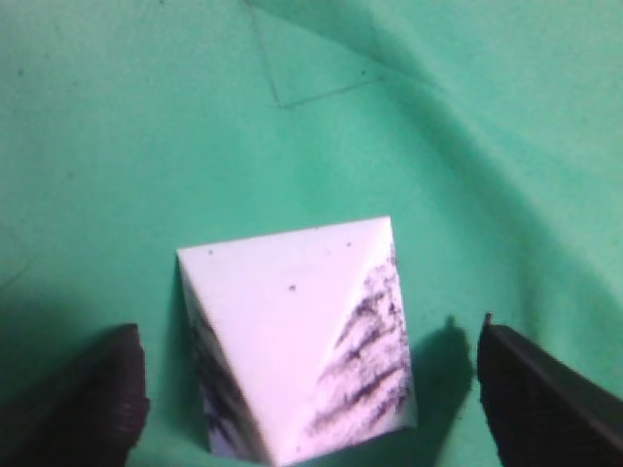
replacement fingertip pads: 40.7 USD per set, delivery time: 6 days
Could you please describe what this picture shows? A pale, angular block with dark streaky marks rests on creased green fabric, with two dark, blurry gripper tips at the lower left and right.
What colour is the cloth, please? Green
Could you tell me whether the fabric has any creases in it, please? Yes, it does.
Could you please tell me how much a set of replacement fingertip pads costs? A set of replacement fingertip pads costs 40.7 USD.
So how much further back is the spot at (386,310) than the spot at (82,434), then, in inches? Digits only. 2.2
